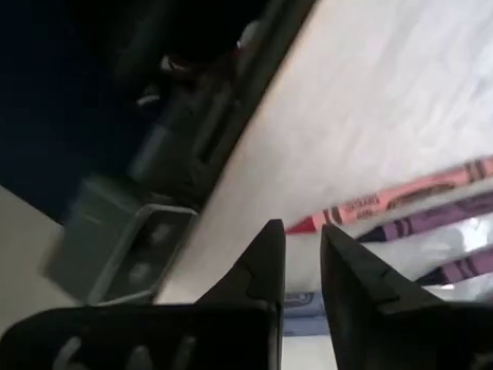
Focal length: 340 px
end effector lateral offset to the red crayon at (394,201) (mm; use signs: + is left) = -52
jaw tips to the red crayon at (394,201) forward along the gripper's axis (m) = 0.060
